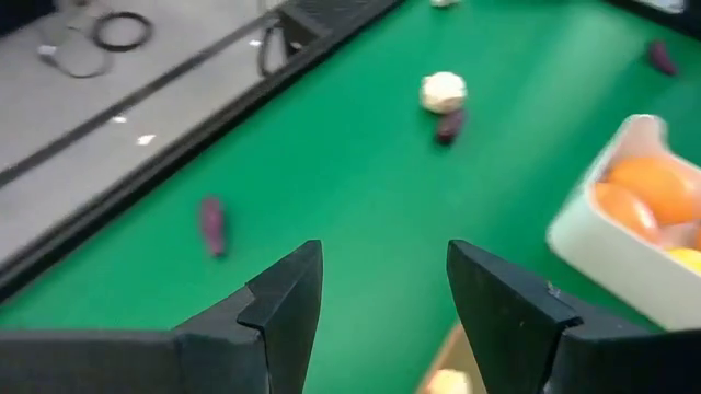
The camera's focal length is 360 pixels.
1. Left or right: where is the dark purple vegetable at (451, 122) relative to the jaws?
Right
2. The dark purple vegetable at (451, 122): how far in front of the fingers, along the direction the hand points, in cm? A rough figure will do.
30 cm
